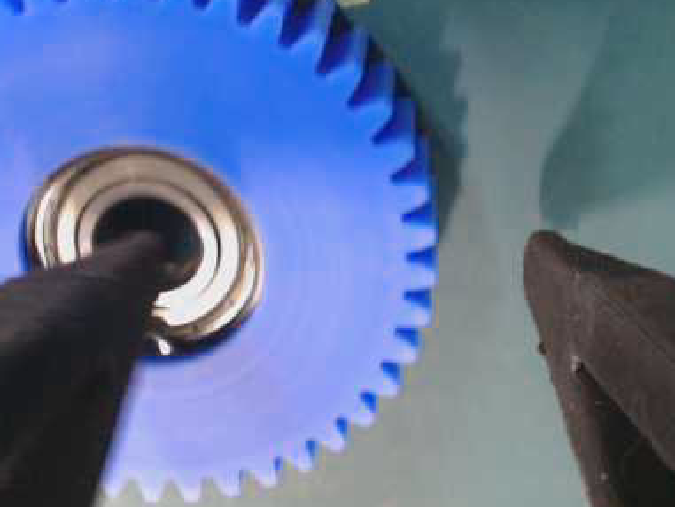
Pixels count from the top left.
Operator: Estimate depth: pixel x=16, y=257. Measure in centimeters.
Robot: 17.9cm
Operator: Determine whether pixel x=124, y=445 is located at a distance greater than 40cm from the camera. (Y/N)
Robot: N
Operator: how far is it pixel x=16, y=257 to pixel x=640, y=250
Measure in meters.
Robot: 0.103m
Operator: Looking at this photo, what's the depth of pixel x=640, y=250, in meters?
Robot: 0.194m
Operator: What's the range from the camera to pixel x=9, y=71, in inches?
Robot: 6.6in
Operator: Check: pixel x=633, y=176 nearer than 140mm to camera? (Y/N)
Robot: N
